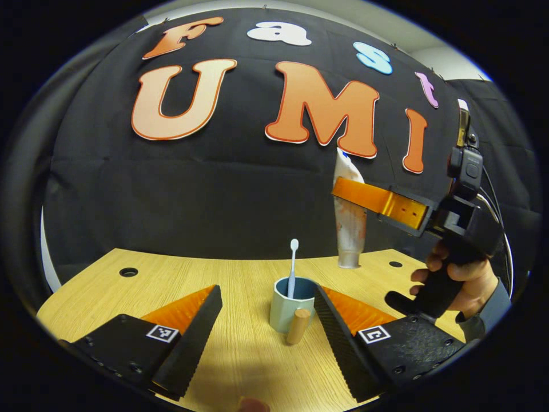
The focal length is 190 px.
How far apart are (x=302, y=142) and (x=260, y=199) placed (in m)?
0.220

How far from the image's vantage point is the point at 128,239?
1.491ft

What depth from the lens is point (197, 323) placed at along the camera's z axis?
0.080m

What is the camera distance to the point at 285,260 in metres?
0.589

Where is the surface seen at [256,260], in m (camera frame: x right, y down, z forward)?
(-0.058, 0.202, 0.575)

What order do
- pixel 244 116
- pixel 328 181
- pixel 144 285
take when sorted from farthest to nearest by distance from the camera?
pixel 328 181, pixel 244 116, pixel 144 285

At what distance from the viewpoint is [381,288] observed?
1.321ft

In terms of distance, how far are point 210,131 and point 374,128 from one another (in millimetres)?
519

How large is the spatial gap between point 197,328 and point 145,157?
0.506 metres

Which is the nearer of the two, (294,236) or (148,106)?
(148,106)

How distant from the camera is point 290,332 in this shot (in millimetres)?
213

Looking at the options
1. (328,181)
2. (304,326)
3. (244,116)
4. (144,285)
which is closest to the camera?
(304,326)

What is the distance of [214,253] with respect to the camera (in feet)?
1.763

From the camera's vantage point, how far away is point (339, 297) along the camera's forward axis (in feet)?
0.377

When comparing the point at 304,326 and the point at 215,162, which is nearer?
the point at 304,326

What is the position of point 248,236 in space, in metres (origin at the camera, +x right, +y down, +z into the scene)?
(-0.078, 0.103, 0.542)

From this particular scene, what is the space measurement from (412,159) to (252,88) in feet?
2.138

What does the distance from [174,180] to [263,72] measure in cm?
43.4

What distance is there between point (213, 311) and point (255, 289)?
326 mm

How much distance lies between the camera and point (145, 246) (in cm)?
47.6

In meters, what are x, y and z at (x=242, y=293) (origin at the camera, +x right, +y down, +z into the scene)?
(-0.073, 0.234, 0.380)

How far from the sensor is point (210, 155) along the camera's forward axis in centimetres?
44.3
